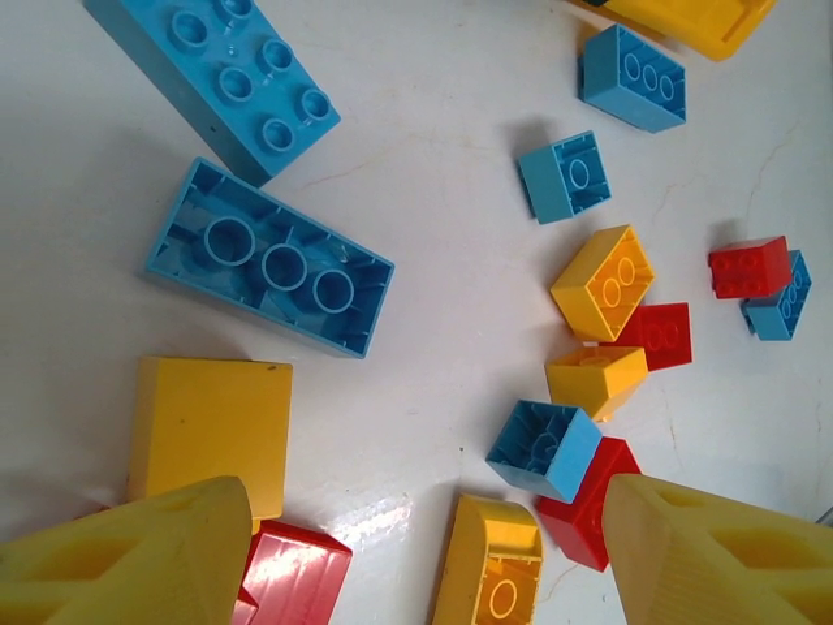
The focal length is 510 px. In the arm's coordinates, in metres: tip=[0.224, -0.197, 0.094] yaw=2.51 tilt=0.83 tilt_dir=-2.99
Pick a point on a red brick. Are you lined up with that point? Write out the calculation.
Red brick: at (293, 578)
Going straight down, the gripper lands at: (266, 447)
Error right in the image ≈ 0.003 m
Error up in the image ≈ -0.036 m
Image right, in the arm's axes = (cos(yaw), sin(yaw)) = (cos(2.51), sin(2.51)) = (-0.807, 0.590)
Image up, in the arm's axes = (-sin(yaw), cos(yaw)) = (-0.590, -0.807)
Move = error right * image right + error up * image up = 0.003 * (-0.807, 0.590) + (-0.036) * (-0.590, -0.807) = (0.019, 0.031) m
Goal = tip + move = (0.224, -0.197) + (0.019, 0.031) = (0.243, -0.166) m
Distance to move = sqrt(0.019^2 + 0.031^2) = 0.036 m
Lined up (within 0.02 m)? 0.036 >= 0.02, so no
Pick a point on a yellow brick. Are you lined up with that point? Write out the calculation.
Yellow brick: at (488, 573)
Going straight down, the gripper lands at: (266, 447)
Error right in the image ≈ 0.074 m
Error up in the image ≈ -0.050 m
Image right, in the arm's axes = (cos(yaw), sin(yaw)) = (cos(2.51), sin(2.51)) = (-0.807, 0.590)
Image up, in the arm's axes = (-sin(yaw), cos(yaw)) = (-0.590, -0.807)
Move = error right * image right + error up * image up = 0.074 * (-0.807, 0.590) + (-0.050) * (-0.590, -0.807) = (-0.030, 0.084) m
Goal = tip + move = (0.224, -0.197) + (-0.030, 0.084) = (0.194, -0.113) m
Distance to move = sqrt((-0.030)^2 + 0.084^2) = 0.089 m
Lined up (within 0.02 m)? 0.089 >= 0.02, so no
